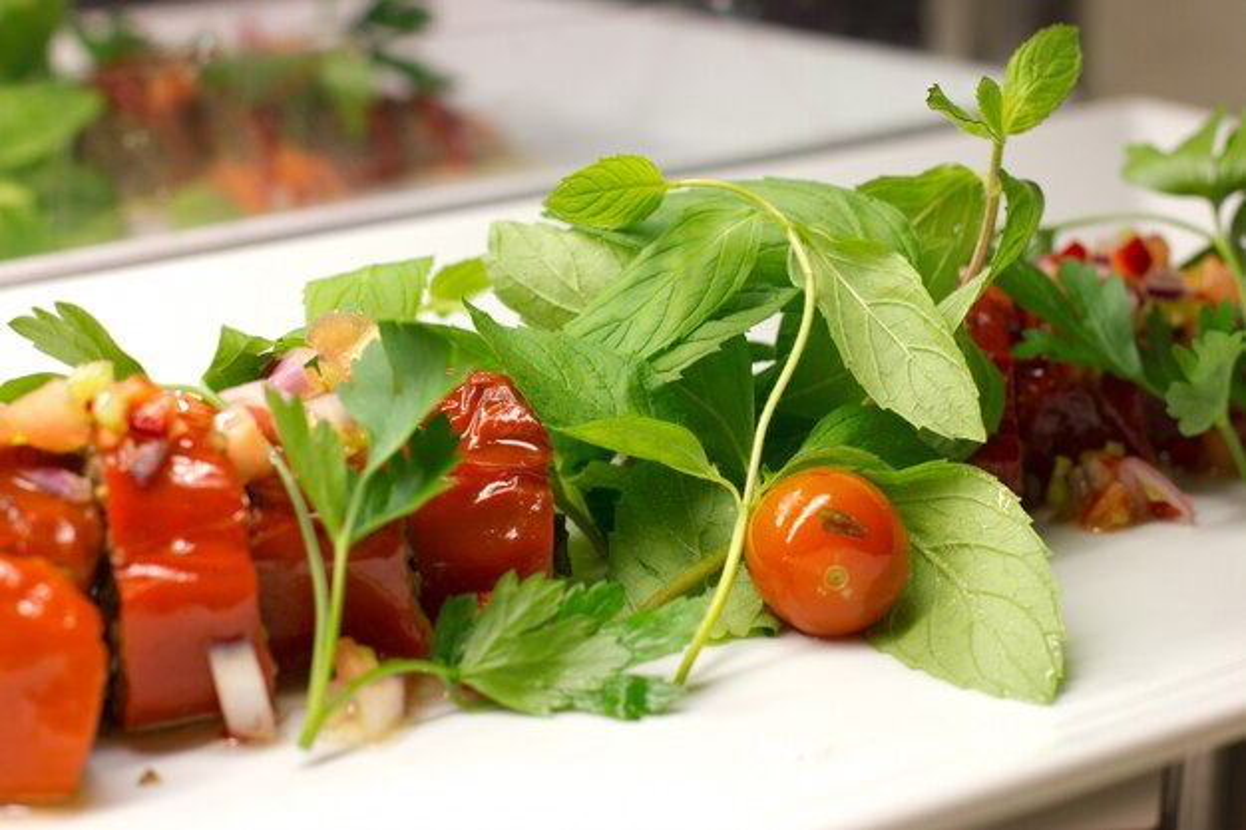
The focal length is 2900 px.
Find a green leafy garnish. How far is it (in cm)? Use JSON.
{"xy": [74, 339], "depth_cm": 48.2}
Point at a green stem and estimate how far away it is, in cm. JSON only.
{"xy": [763, 422], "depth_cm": 47.8}
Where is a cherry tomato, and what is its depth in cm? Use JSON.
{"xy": [827, 552], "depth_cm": 47.2}
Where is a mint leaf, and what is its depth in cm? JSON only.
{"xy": [974, 586], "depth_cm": 47.6}
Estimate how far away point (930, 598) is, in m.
0.481
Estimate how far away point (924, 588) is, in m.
0.483
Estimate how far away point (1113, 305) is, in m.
0.547
